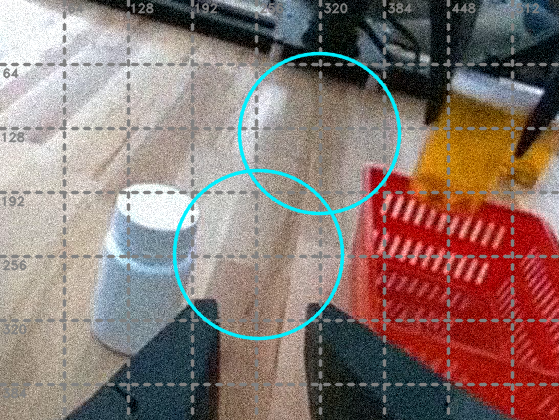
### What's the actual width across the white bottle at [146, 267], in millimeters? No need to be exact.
About 38 millimeters, judging by the image.

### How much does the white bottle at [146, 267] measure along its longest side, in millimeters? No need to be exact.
80 millimeters.

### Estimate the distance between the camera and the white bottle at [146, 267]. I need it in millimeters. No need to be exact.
Its depth is about 273 millimeters.

